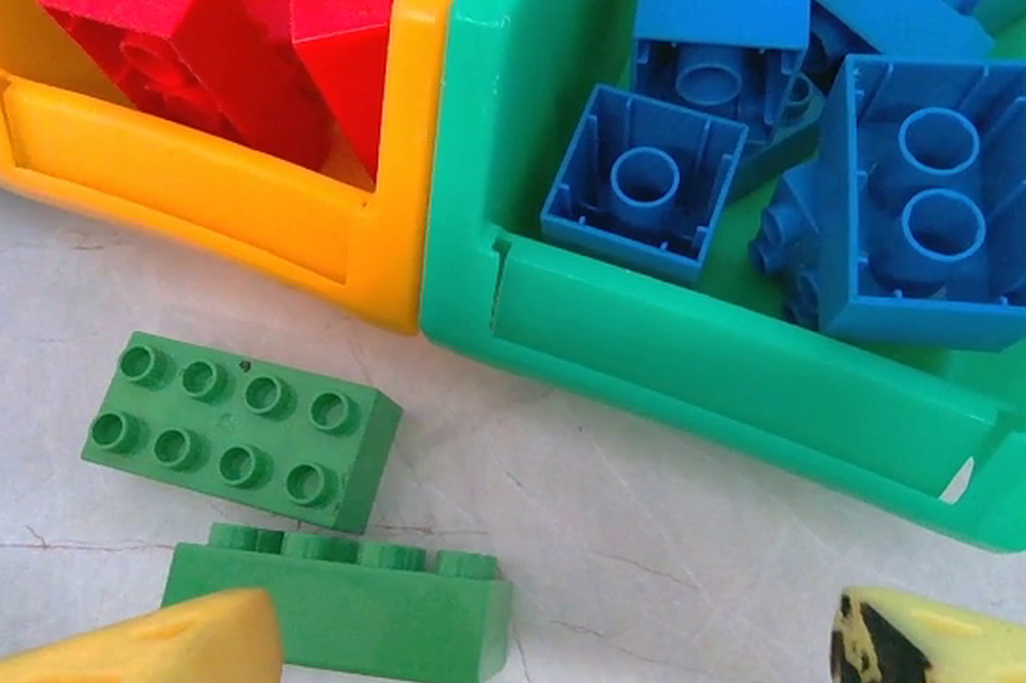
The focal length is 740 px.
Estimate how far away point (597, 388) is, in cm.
14.3
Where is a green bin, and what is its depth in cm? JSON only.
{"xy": [703, 356], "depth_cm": 13.4}
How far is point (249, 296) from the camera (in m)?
0.195
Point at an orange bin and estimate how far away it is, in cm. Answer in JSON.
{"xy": [194, 177], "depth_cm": 15.7}
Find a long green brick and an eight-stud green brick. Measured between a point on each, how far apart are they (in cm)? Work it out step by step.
Long green brick: at (336, 610), depth ≈ 13.8 cm
Eight-stud green brick: at (241, 431), depth ≈ 16.3 cm
Difference in the image plane ≈ 4.1 cm
Depth difference = 16.3 - 13.8 = 2.5 cm
Straight-line distance = sqrt(difference in the image plane^2 + depth difference^2) = sqrt(4.1^2 + 2.5^2) = 4.8 cm
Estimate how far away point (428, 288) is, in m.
0.143
